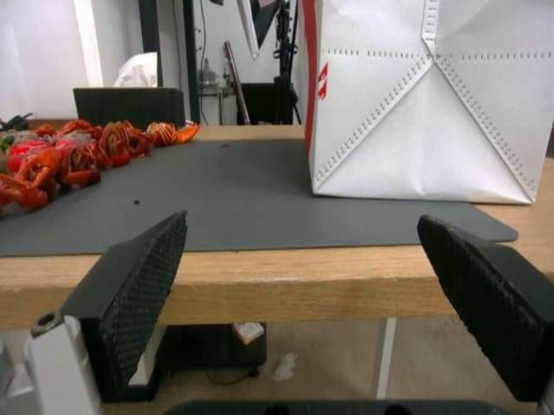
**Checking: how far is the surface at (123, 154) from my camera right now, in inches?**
about 15.6 in

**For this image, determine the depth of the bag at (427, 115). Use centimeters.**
about 23.9 cm

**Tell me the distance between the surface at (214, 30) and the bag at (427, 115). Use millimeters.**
about 2767 mm

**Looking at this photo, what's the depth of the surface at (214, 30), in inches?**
about 103.3 in

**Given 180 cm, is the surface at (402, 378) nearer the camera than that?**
yes

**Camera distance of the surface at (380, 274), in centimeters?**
about 15.8 cm

